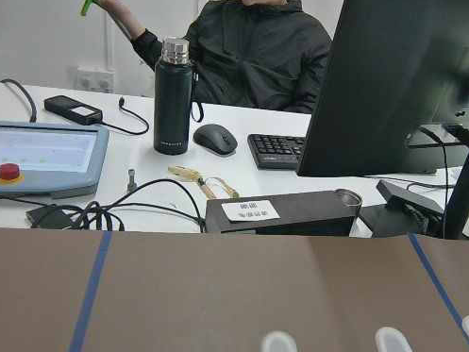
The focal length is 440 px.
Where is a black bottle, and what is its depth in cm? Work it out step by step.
Location: (174, 70)
Opposite edges: (172, 154), (174, 38)
Apparent span = √((174 − 172)² + (154 − 38)²) = 116 px
True span ≈ 22.7 cm
Depth = focal length × true span / apparent span = 440 × 22.7 / 116 = 86.1 cm
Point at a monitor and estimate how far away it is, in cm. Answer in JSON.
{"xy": [425, 33], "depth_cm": 57.8}
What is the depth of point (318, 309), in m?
0.475
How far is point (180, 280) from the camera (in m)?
0.471
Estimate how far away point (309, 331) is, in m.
0.446
